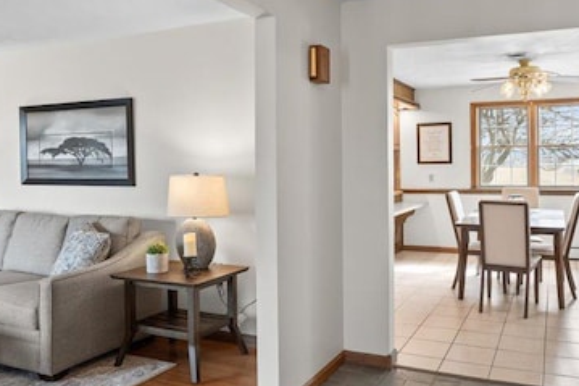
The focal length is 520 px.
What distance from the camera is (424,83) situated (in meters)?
7.05

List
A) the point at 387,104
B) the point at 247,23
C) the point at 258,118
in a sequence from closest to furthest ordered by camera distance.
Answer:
1. the point at 258,118
2. the point at 387,104
3. the point at 247,23

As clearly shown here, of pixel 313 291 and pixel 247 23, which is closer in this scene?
pixel 313 291

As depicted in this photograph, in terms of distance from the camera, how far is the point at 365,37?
3340 millimetres

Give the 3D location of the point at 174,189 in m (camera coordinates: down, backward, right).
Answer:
(-0.03, -3.69, -0.78)

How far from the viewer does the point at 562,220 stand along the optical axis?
514cm

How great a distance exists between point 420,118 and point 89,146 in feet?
15.9

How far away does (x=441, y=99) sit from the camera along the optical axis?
297 inches

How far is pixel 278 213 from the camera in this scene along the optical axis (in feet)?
8.87

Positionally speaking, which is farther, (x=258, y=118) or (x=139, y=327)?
(x=139, y=327)

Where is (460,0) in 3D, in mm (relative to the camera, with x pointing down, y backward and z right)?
(-1184, -3065, 1056)

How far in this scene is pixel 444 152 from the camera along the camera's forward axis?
7.53 metres

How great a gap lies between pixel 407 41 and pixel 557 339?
2.48 meters

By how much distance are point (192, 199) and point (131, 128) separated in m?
1.21

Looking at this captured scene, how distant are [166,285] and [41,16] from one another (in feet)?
7.14

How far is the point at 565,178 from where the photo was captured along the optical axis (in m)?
6.80

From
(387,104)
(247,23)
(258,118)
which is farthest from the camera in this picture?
(247,23)

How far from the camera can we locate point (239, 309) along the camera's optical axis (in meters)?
4.03

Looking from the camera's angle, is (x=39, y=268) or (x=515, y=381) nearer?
(x=515, y=381)

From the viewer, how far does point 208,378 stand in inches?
132

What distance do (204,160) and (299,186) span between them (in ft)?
4.75

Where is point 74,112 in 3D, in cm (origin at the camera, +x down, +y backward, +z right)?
(-72, -478, -188)

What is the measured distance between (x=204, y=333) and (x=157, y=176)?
1441 millimetres
